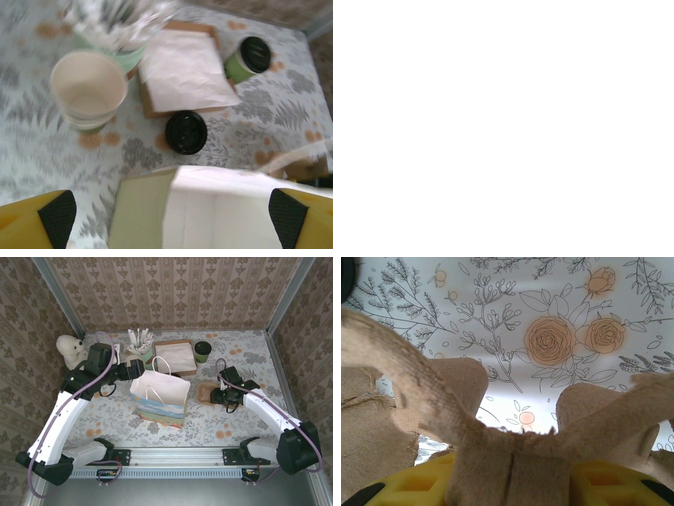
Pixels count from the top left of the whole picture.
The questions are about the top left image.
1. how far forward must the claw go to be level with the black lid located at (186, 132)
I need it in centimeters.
about 30.3 cm
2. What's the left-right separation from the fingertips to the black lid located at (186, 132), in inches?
right: 1.4 in
